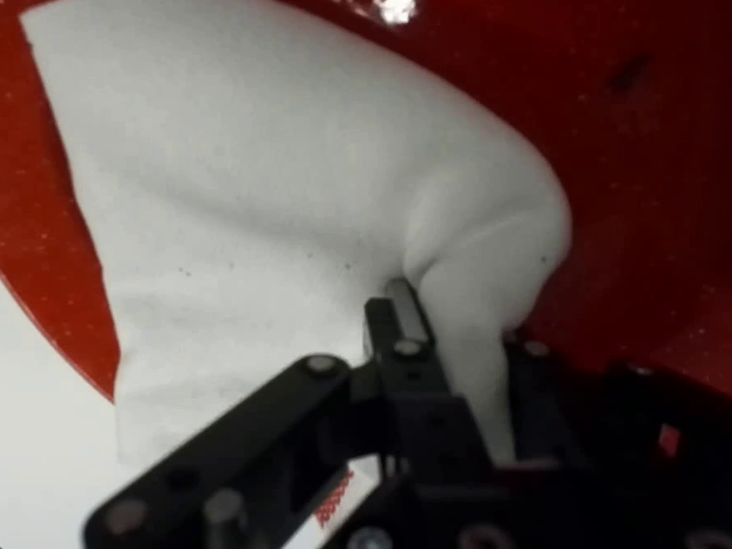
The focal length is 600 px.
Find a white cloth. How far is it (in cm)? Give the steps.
Pixel: (295, 173)
Edge pixels: (82, 213), (566, 205)
Size in the image = sqrt((566 - 82)^2 + (213 - 205)^2) = 484 px
Real size: about 14.0 cm
Distance = focal length * real size / size in the image = 600 * 14.0 / 484 = 17.4 cm
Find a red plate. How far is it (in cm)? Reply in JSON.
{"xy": [655, 63], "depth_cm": 15.3}
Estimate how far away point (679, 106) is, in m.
0.155
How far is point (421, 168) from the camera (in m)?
0.155
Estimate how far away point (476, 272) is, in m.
0.141
